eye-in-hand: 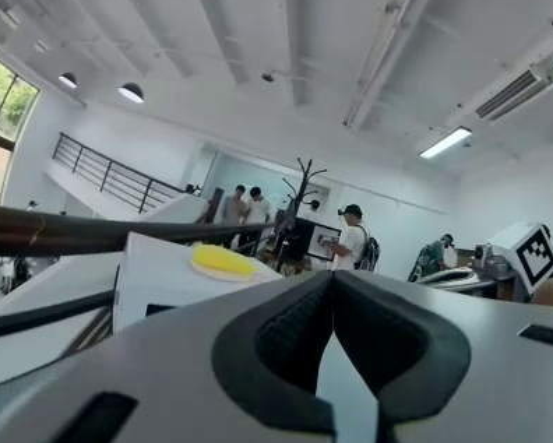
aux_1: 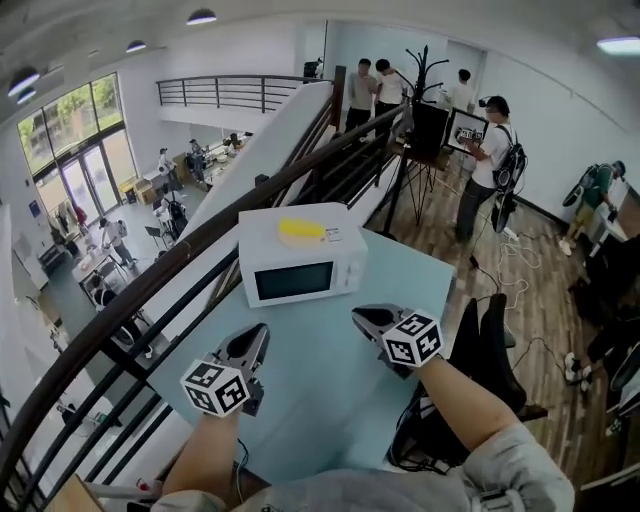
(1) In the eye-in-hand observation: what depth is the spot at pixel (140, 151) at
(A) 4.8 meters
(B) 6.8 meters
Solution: (A) 4.8 meters
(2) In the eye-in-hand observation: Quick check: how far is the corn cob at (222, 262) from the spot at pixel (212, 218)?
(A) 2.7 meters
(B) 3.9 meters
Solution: (B) 3.9 meters
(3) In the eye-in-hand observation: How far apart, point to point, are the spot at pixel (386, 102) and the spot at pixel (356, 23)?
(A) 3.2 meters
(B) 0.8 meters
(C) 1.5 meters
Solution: (C) 1.5 meters
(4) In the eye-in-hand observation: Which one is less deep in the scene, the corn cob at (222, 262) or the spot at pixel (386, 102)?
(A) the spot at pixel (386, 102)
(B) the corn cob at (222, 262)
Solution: (B) the corn cob at (222, 262)
